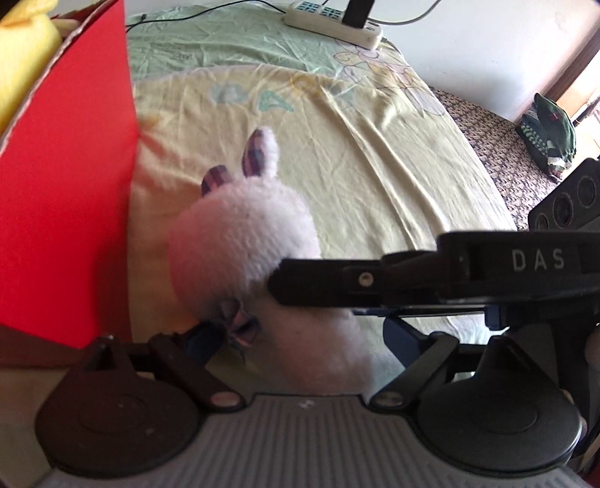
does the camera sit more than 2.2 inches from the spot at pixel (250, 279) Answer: yes
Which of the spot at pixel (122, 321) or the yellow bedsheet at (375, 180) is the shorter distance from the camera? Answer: The spot at pixel (122, 321) is closest.
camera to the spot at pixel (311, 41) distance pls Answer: 13.2 inches from the camera.
